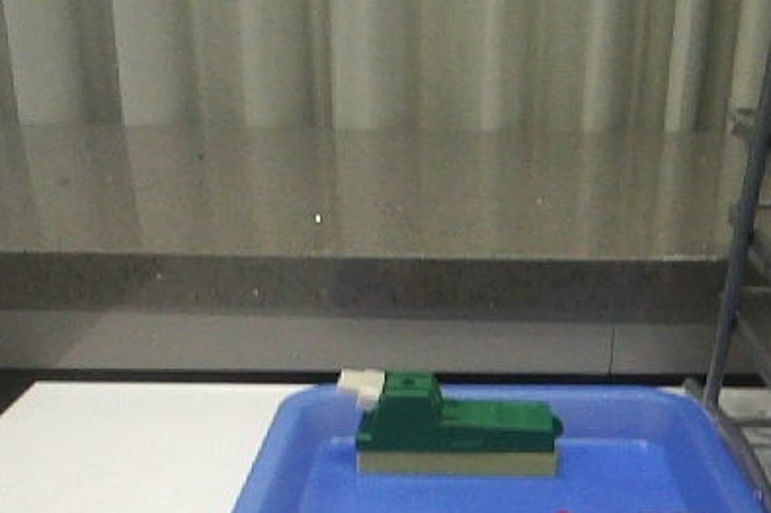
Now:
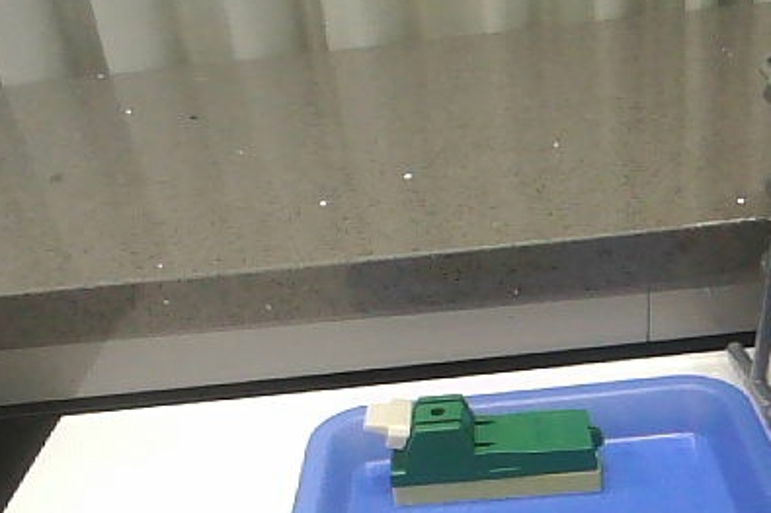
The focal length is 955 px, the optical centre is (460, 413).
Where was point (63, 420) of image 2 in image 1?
[36, 384]
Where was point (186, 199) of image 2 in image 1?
[187, 207]
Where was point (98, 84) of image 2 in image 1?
[113, 130]
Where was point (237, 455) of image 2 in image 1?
[205, 424]
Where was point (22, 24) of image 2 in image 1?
[48, 68]
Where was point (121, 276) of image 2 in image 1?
[119, 249]
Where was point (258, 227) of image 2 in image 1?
[254, 229]
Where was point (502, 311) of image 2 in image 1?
[476, 324]
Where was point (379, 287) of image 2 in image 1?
[363, 287]
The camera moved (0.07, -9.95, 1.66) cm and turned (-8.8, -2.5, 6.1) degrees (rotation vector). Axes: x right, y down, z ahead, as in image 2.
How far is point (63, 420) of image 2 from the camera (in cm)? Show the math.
In image 1: (36, 384)
Lens distortion: small
Without the rotation = (36, 384) rotated by (8.8, 2.5, -6.1) degrees = (71, 281)
Disparity in y = 281 - 420 = -139 px
Pixels from centre = 281 - 413 = -132 px
Depth = (focal length * move down - pixels from centre * move ahead) / disparity = (955 * (-9.95) - (-132) * 1.66) / (-139) = (-9502.25 - (-219.12)) / (-139) = -9283.13 / (-139) = 66.8 cm
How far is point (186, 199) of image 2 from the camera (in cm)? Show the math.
In image 1: (187, 207)
Lens distortion: small
Without the rotation = (187, 207) rotated by (8.8, 2.5, -6.1) degrees = (192, 80)
Disparity in y = 80 - 199 = -119 px
Pixels from centre = 80 - 413 = -333 px
Depth = (focal length * move down - pixels from centre * move ahead) / disparity = (955 * (-9.95) - (-333) * 1.66) / (-119) = (-9502.25 - (-552.78)) / (-119) = -8949.47 / (-119) = 75.2 cm
